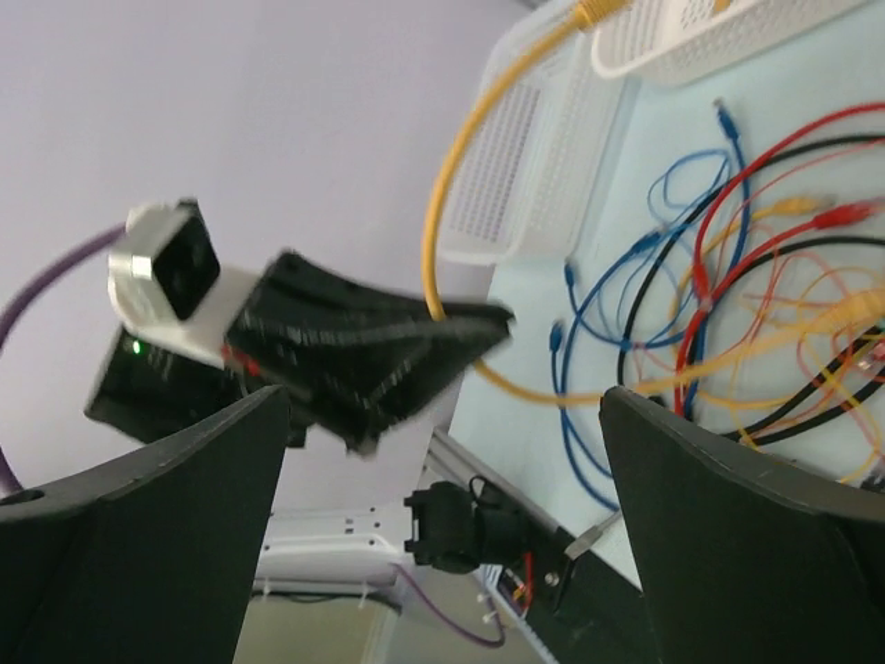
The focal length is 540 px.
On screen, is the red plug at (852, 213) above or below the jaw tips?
Above.
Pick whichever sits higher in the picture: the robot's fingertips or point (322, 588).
The robot's fingertips.
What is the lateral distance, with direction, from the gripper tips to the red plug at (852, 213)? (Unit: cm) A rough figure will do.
Right by 29 cm.
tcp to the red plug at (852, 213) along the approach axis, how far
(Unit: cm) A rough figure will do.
23 cm.
